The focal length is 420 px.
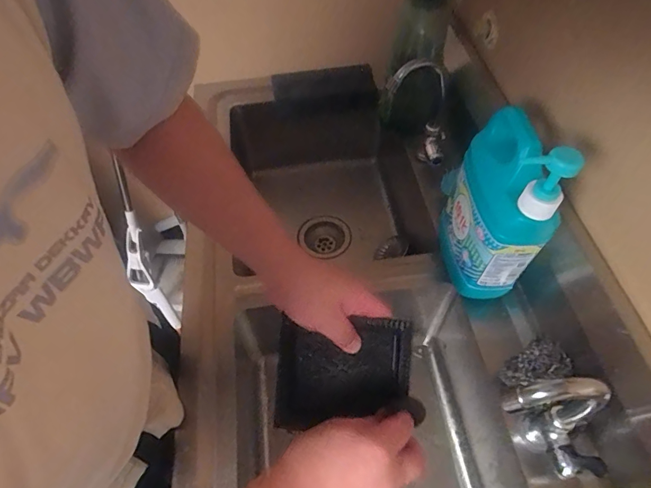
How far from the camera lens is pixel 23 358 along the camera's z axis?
0.815ft

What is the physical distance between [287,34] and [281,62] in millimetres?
103

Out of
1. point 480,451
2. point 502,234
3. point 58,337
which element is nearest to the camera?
point 58,337

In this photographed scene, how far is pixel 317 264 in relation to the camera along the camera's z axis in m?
0.427

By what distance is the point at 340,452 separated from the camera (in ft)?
1.100

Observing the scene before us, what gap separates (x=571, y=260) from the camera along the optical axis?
563mm

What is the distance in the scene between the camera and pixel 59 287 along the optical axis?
0.893 feet

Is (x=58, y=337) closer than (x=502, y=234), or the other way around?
(x=58, y=337)

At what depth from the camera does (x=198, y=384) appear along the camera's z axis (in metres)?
0.549

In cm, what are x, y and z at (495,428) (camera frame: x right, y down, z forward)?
(23.1, 25.1, 57.6)

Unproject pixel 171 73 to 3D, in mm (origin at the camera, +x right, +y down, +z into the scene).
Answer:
(-142, -158, 391)

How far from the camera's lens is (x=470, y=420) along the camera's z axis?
0.671 metres

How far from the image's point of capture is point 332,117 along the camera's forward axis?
4.000 ft

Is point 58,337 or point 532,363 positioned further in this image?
point 532,363

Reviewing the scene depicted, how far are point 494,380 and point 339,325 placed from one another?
282 mm

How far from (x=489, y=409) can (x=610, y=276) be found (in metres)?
0.238

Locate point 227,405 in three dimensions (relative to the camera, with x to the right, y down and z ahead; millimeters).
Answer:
(-124, 203, 529)

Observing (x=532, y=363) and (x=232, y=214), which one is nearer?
(x=232, y=214)

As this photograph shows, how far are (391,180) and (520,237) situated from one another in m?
0.784

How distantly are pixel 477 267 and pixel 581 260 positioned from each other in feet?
0.444

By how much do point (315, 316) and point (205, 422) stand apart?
22.7 cm

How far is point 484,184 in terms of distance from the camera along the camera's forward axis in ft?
1.765

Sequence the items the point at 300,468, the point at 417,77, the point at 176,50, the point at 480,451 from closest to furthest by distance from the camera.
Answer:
the point at 300,468 → the point at 176,50 → the point at 480,451 → the point at 417,77
